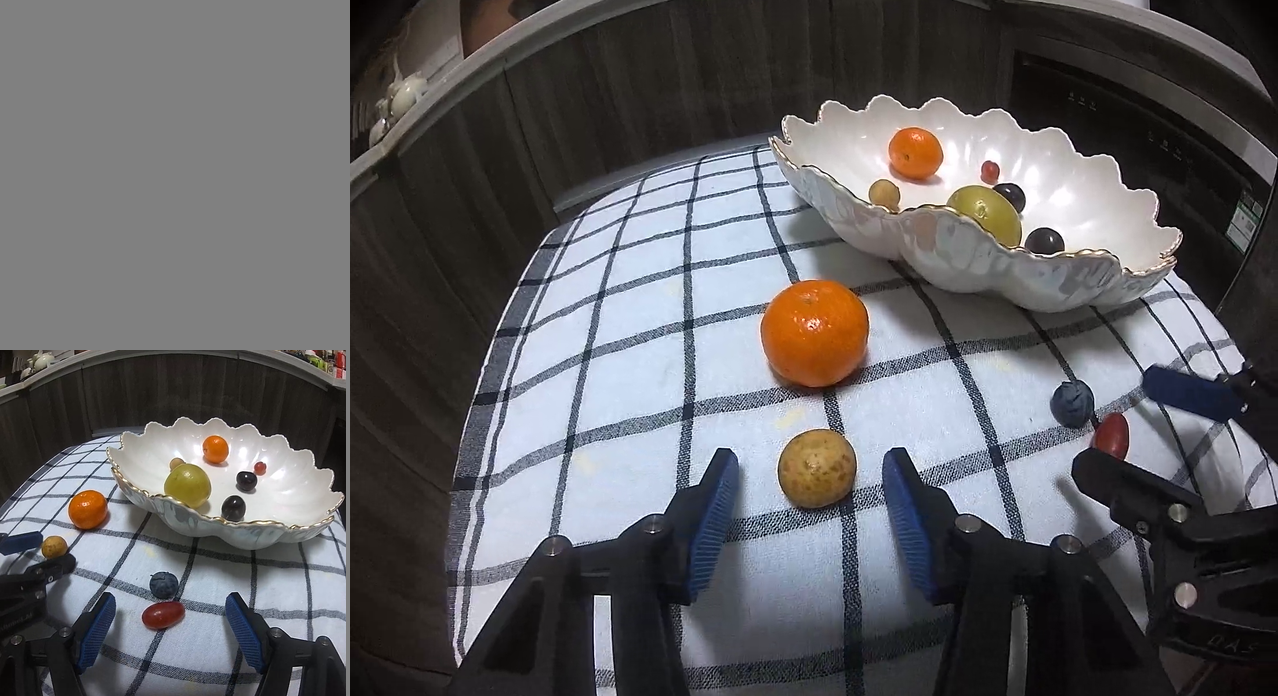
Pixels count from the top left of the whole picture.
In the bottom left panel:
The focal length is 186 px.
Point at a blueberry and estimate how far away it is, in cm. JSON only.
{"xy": [163, 584], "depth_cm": 13.6}
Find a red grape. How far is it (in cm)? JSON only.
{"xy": [163, 615], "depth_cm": 11.9}
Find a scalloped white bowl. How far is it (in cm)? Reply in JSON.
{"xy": [198, 523], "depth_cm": 12.3}
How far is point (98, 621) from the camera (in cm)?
8.7
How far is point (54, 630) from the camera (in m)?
0.117
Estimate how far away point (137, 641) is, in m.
0.117
